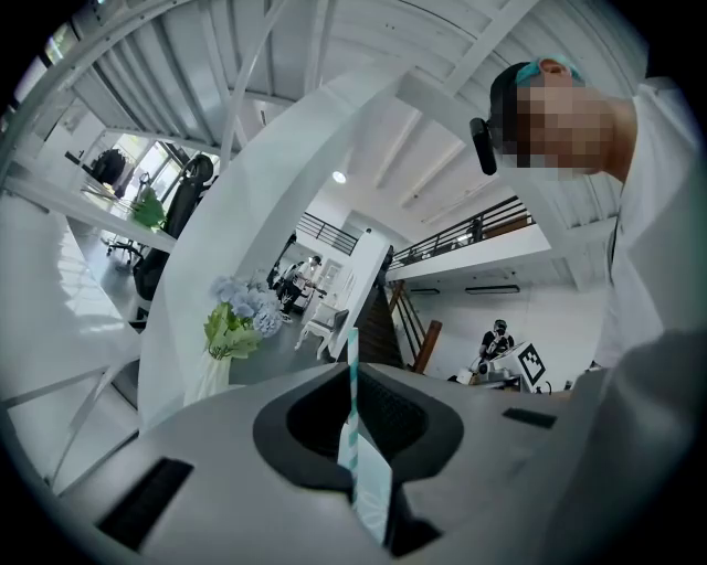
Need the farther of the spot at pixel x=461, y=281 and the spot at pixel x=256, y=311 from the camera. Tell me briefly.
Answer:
The spot at pixel x=461, y=281 is the more distant one.
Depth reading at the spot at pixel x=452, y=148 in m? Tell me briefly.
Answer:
It's 3.25 meters away.
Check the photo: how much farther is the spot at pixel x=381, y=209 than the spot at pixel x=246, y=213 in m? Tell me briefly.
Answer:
5.41 meters, approximately.
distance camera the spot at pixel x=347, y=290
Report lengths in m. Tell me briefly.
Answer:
Roughly 3.22 meters from the viewpoint.
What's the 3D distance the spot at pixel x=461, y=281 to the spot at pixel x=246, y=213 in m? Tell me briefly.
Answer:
Best guess: 4.13 meters.
